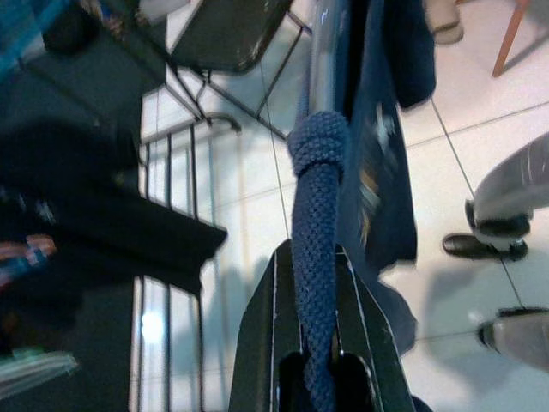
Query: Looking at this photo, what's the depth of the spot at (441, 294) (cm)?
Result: 82.0
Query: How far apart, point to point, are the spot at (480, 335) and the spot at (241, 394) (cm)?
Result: 86.3
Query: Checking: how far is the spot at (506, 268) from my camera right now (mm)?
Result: 789
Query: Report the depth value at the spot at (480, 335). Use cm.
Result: 75.6
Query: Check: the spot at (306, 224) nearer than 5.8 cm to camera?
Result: No
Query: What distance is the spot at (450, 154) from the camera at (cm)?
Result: 92.7
